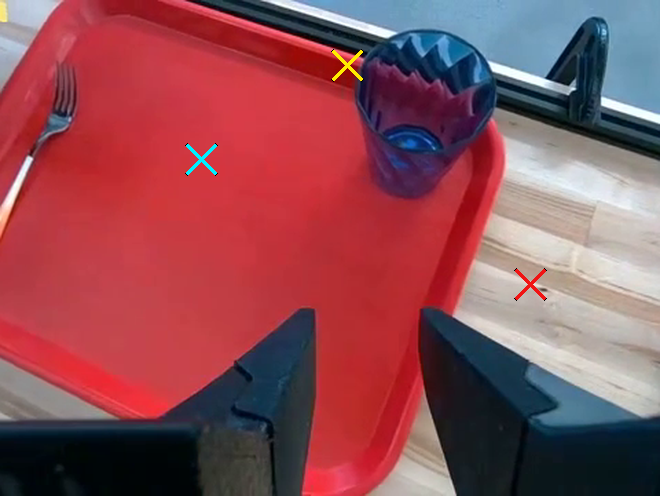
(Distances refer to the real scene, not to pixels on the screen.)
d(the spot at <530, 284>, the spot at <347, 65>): 9.7 in.
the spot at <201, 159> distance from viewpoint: 16.1 in.
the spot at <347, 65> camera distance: 15.8 in.
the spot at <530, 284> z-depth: 14.4 in.
